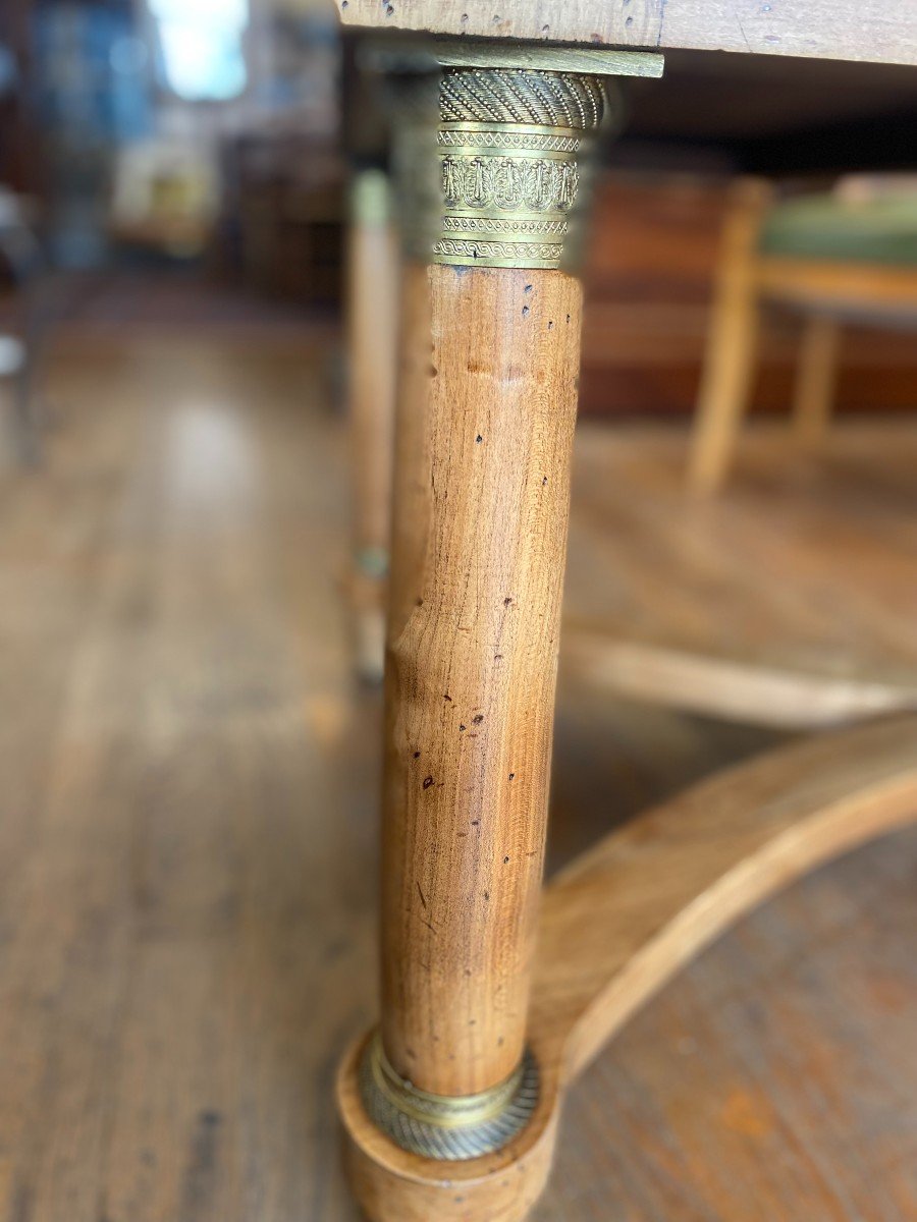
Question: Give me the width of the laurel leaf brass ornament at pixel (511, 161), please. (in mm)
Answer: 88 millimeters.

Question: Give me a length estimate for the chair leg at pixel (729, 344). (in mm)
Answer: 501 millimeters.

Question: Actual length of the brass ring at leg base at pixel (446, 1111), please. (in mm)
Answer: 89 millimeters.

